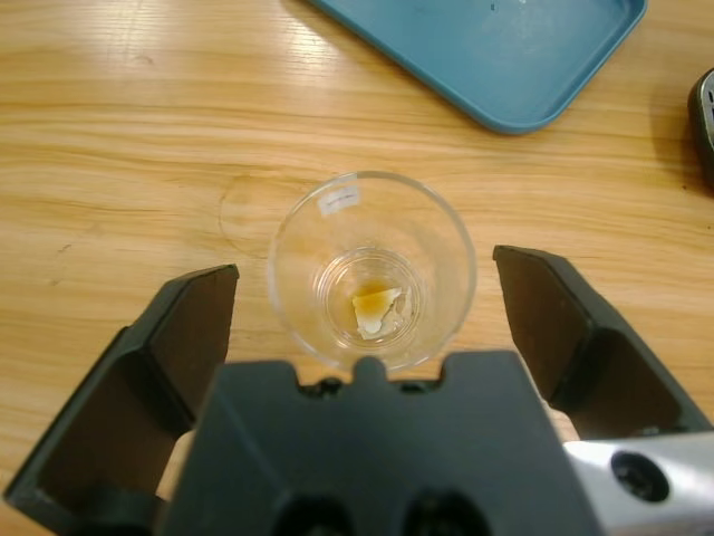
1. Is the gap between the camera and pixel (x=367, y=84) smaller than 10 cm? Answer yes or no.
No.
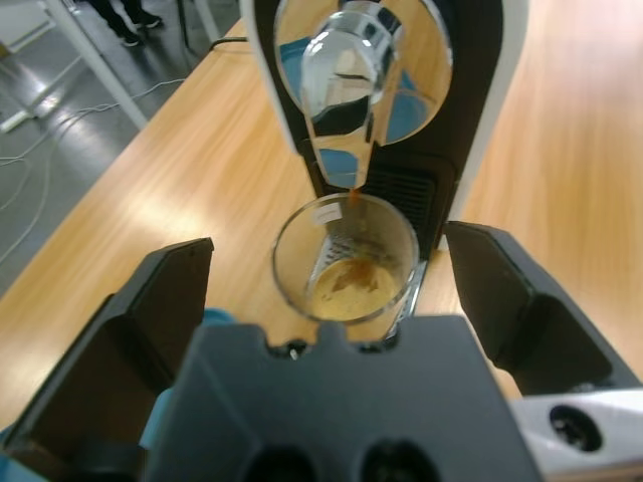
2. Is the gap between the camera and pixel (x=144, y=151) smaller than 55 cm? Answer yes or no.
Yes.
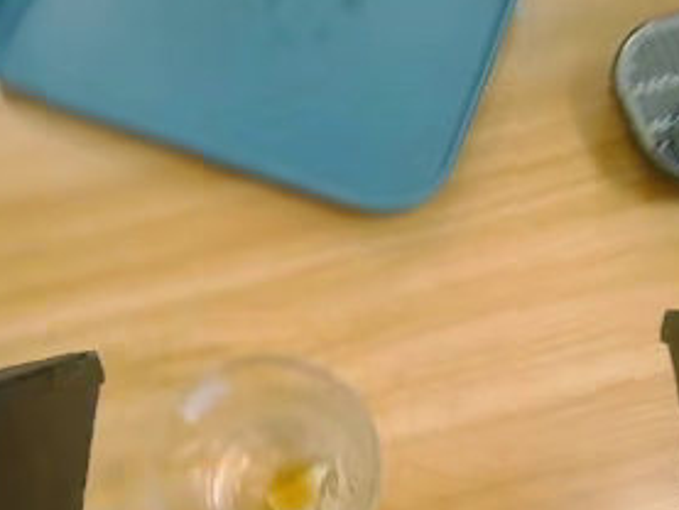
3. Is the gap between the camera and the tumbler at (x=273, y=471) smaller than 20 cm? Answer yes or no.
No.
